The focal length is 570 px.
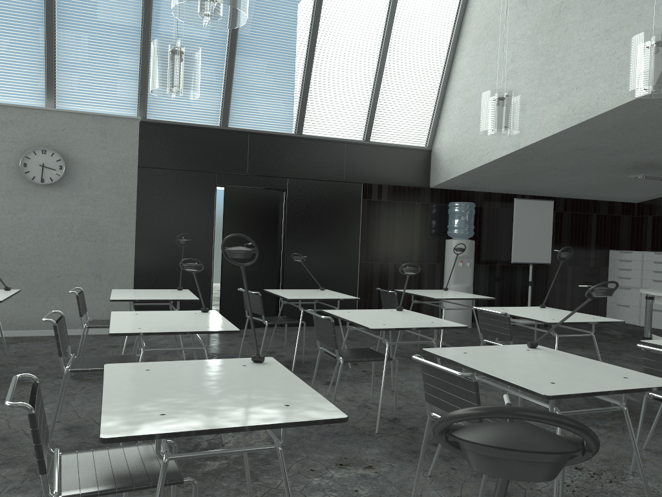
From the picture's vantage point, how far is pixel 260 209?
24.3ft

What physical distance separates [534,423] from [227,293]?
168 inches

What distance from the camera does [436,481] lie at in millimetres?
2891

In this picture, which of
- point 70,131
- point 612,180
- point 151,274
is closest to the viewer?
point 70,131

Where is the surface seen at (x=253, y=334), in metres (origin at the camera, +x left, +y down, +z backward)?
(0.32, 0.35, -2.37)

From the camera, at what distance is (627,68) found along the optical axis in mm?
5202

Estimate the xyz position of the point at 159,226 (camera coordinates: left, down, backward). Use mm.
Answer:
(2098, -265, -7008)

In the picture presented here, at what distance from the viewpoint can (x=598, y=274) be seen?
950 cm

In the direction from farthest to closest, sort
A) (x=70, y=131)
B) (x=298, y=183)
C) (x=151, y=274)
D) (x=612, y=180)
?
1. (x=612, y=180)
2. (x=298, y=183)
3. (x=151, y=274)
4. (x=70, y=131)

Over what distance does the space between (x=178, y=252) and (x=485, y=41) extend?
185 inches

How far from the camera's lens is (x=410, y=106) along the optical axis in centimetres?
803

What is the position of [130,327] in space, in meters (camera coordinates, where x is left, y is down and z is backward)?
(1.12, 0.44, -3.22)

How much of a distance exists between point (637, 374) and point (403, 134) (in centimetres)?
609

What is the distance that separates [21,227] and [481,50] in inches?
232

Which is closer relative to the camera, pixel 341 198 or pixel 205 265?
pixel 205 265

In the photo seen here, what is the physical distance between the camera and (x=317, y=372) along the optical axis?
5.11 meters

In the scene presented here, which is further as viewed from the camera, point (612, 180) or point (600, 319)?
point (612, 180)

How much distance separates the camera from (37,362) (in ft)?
16.8

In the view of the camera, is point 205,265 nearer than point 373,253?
Yes

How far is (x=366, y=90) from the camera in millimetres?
7739

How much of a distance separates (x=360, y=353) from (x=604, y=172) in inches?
210

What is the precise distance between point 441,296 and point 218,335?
273 centimetres

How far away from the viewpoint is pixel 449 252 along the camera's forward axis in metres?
8.09
